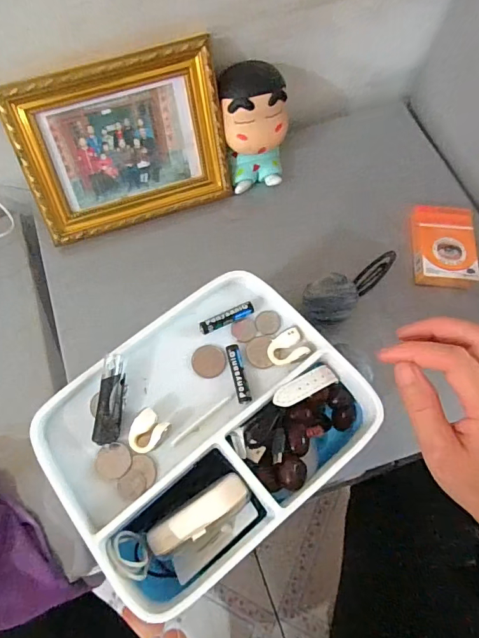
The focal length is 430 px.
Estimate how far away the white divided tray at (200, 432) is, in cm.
30.2
